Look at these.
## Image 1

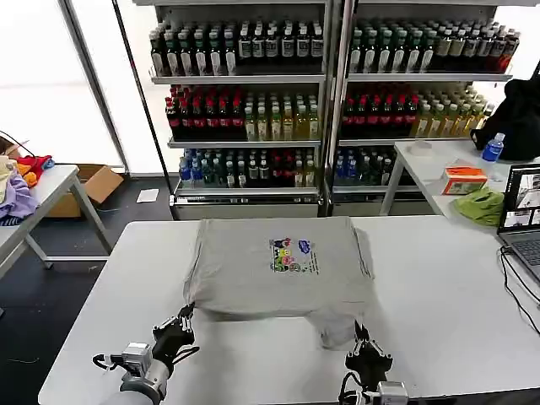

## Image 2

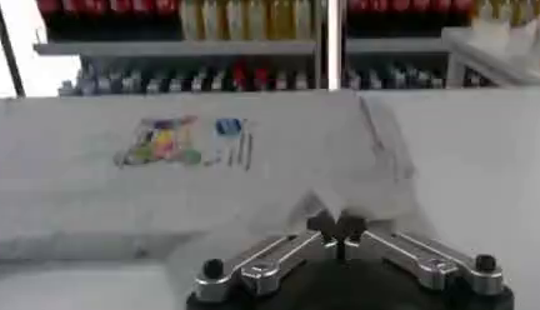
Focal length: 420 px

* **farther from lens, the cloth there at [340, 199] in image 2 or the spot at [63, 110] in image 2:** the spot at [63, 110] in image 2
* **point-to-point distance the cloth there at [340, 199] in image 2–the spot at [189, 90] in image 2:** 118 centimetres
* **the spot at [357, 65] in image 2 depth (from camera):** 158 centimetres
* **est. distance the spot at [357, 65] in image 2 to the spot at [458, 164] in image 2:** 122 centimetres
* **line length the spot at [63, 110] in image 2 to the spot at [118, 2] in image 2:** 85 centimetres
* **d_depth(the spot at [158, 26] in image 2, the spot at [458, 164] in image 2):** 97 centimetres
